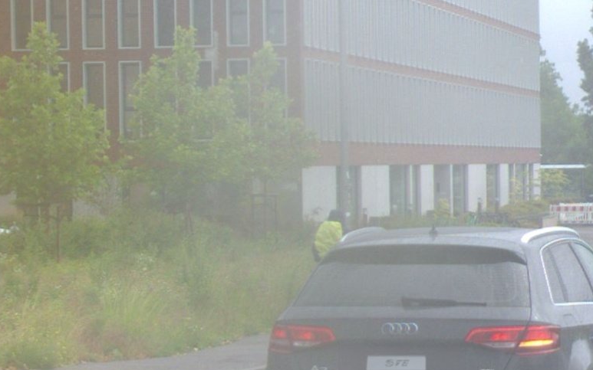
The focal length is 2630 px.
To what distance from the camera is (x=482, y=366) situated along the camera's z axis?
13.0 metres

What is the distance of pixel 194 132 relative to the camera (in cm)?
6699

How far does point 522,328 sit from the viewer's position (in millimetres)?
13013

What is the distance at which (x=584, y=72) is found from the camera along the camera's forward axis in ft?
28.8

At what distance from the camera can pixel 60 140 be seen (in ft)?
187

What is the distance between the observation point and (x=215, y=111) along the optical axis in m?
67.0

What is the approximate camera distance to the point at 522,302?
1296cm

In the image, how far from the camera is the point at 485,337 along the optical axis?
12.9 m
